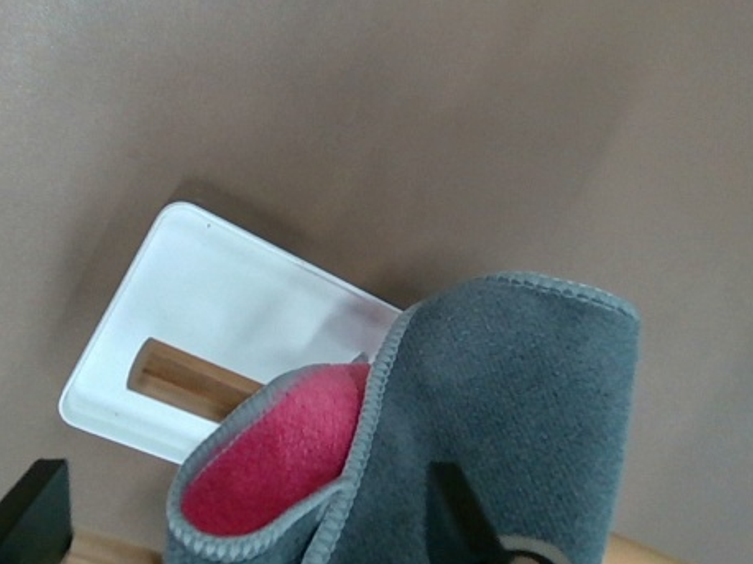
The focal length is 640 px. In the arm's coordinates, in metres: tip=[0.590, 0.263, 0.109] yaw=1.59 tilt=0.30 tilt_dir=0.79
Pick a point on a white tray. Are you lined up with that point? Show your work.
White tray: at (207, 288)
Going straight down, the gripper lands at: (251, 478)
Gap right in the picture: about -0.001 m
Gap up in the picture: about 0.009 m
Picture right, in the arm's axes = (cos(yaw), sin(yaw)) = (cos(1.59), sin(1.59)) = (-0.019, 1.000)
Picture up, in the arm's axes = (-sin(yaw), cos(yaw)) = (-1.000, -0.019)
Move = gap right * picture right + gap up * picture up = -0.001 * (-0.019, 1.000) + 0.009 * (-1.000, -0.019) = (-0.009, -0.001) m
New position = tip + move = (0.590, 0.263) + (-0.009, -0.001) = (0.581, 0.262) m
Distance to move = sqrt((-0.009)^2 + (-0.001)^2) = 0.009 m
Lined up (within 0.02 m)? 0.009 < 0.02, so yes
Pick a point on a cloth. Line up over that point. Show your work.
Cloth: at (503, 377)
Going straight down, the gripper lands at: (251, 478)
Gap right in the picture: about 0.071 m
Gap up in the picture: about 0.018 m
Picture right, in the arm's axes = (cos(yaw), sin(yaw)) = (cos(1.59), sin(1.59)) = (-0.019, 1.000)
Picture up, in the arm's axes = (-sin(yaw), cos(yaw)) = (-1.000, -0.019)
Move = gap right * picture right + gap up * picture up = 0.071 * (-0.019, 1.000) + 0.018 * (-1.000, -0.019) = (-0.019, 0.071) m
New position = tip + move = (0.590, 0.263) + (-0.019, 0.071) = (0.571, 0.334) m
Distance to move = sqrt((-0.019)^2 + 0.071^2) = 0.073 m
Lined up already (within 0.02 m)? 0.073 >= 0.02, so no
